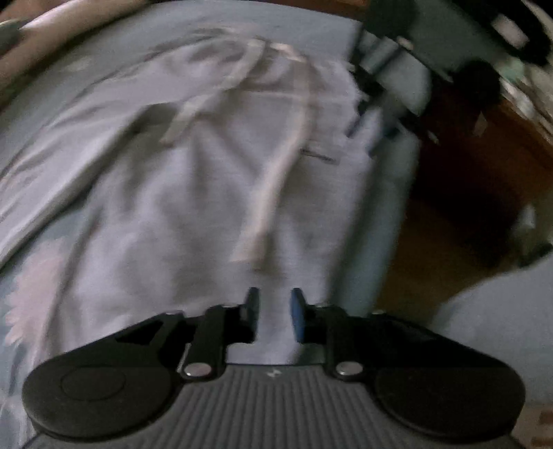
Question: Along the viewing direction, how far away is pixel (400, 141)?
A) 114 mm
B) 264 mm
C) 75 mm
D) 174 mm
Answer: B

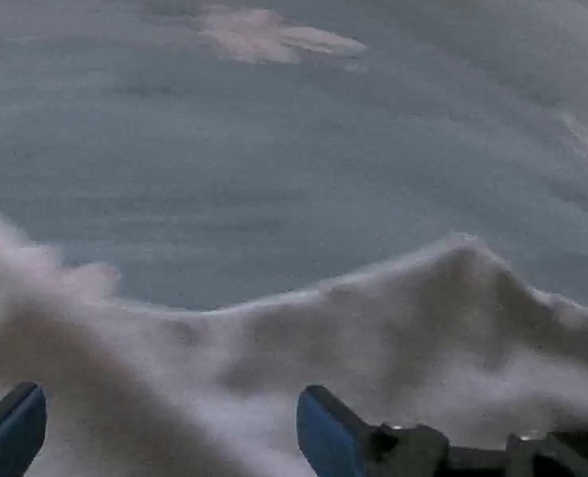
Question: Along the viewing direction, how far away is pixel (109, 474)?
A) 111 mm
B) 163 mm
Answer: B

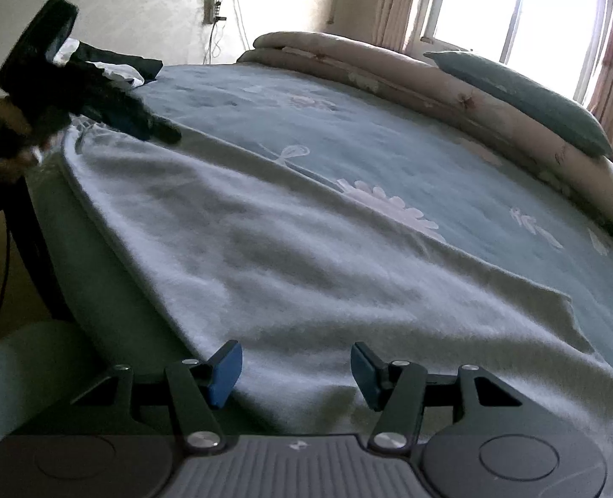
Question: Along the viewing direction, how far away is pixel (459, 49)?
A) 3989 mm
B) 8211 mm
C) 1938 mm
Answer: C

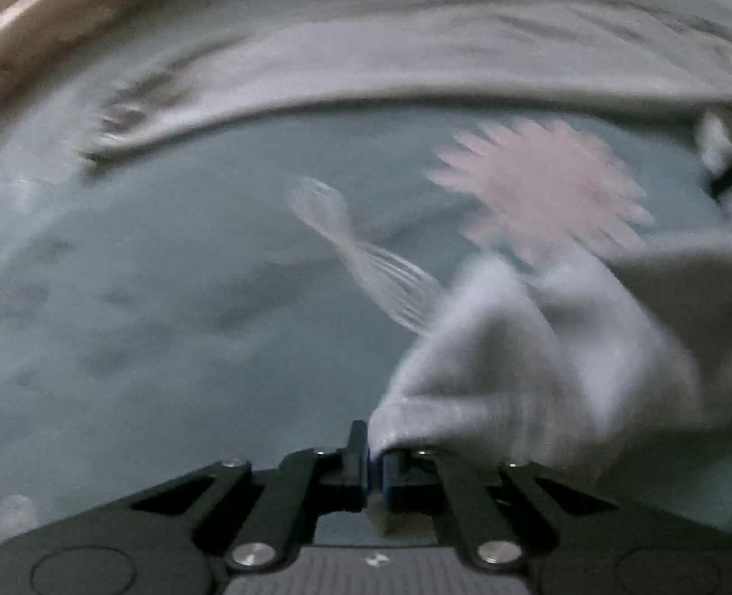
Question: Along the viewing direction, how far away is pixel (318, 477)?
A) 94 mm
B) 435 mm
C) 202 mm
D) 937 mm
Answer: A

